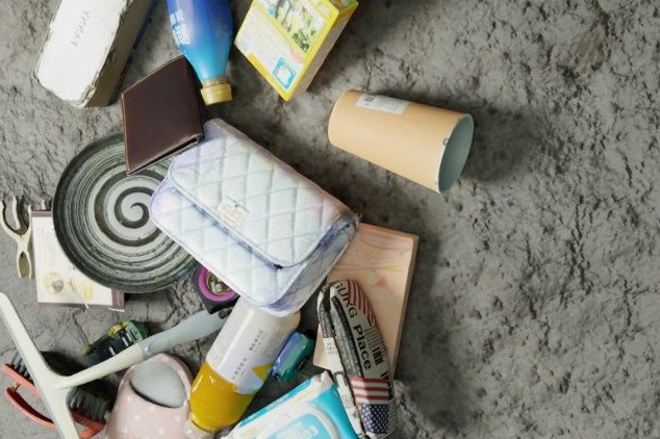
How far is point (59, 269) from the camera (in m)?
1.07
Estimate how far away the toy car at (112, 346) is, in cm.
110.9
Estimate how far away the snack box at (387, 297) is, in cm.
97.3
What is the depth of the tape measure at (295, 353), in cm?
100.0
